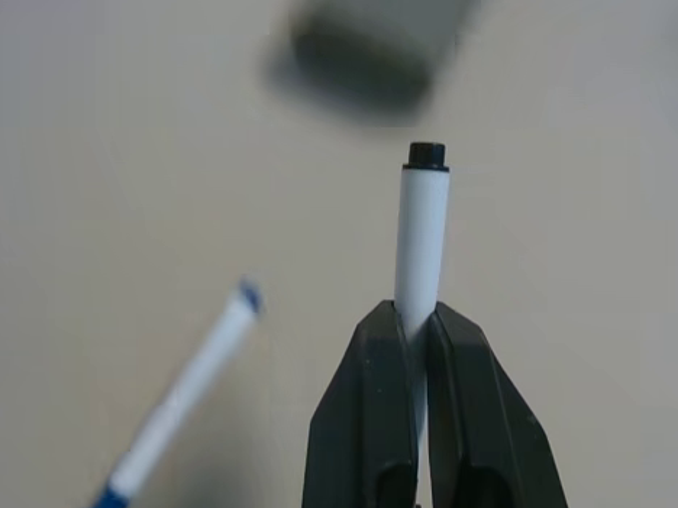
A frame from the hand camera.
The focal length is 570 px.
Quick one: the surface at [565, 413] or the surface at [262, 78], which is farther out from the camera? Use a full sentence.
Answer:
Looking at the surface at [262, 78] and the surface at [565, 413], the one further back is the surface at [262, 78].
The surface at [148, 13]: how much farther than the surface at [245, 306]? Answer in m. Use a full sentence.
Answer:
The surface at [148, 13] is farther from the camera than the surface at [245, 306] by 0.042 m.
Guess how far the surface at [152, 126] is from the lens. Answer in m. Use a full sentence.
Answer:
The distance from the camera to the surface at [152, 126] is 0.217 m.
